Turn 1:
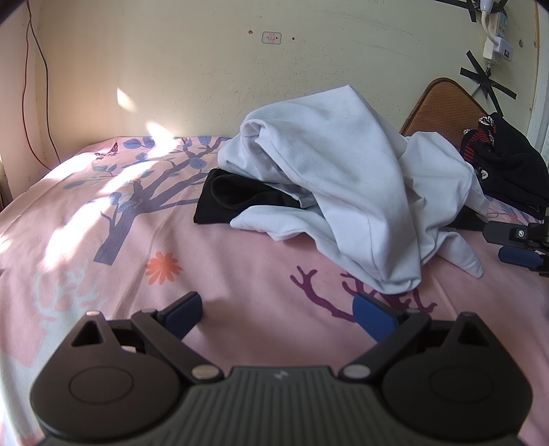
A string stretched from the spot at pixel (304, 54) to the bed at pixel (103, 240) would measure forty-three centimetres.
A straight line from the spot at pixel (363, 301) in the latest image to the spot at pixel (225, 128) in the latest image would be forty-three centimetres long.
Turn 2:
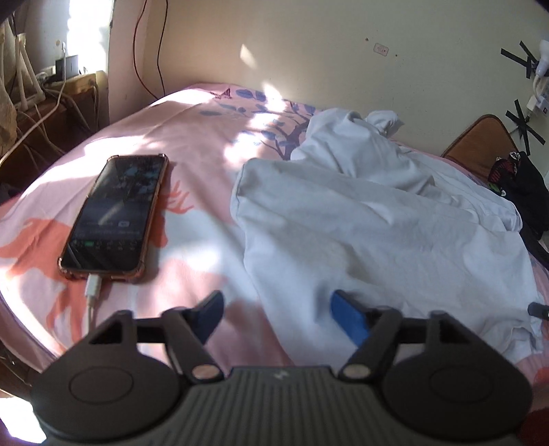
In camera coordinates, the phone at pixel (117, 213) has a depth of eighteen centimetres.
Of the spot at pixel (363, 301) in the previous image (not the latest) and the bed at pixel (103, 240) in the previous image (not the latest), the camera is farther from the bed at pixel (103, 240) in the previous image (not the latest).
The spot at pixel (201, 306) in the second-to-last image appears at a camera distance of fourteen centimetres.
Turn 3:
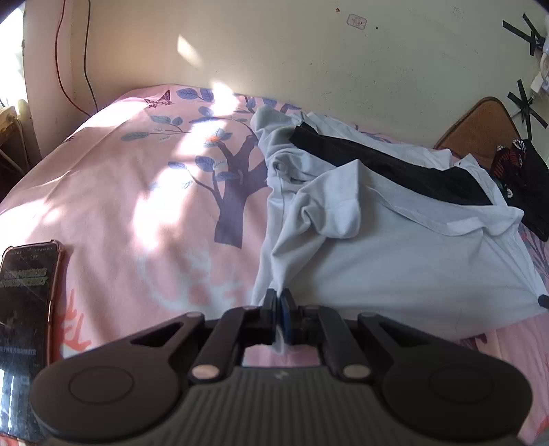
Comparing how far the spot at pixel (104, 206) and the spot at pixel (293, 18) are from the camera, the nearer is the spot at pixel (104, 206).
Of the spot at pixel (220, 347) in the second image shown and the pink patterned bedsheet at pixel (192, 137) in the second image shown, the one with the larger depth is the pink patterned bedsheet at pixel (192, 137) in the second image shown.
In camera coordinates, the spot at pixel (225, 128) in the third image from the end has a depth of forty-six centimetres.
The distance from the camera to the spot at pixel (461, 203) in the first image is seventeen centimetres.
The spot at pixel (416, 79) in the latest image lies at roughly thirty-eight centimetres from the camera.
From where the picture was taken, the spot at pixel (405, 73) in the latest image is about thirty-eight centimetres away.
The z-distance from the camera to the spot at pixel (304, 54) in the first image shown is thirty-eight centimetres.
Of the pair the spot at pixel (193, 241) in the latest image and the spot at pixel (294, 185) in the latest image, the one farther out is the spot at pixel (294, 185) in the latest image.
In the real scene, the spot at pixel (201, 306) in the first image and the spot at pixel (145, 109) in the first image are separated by forty-six centimetres, point to point.
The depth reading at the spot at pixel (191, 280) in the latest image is seventeen centimetres.
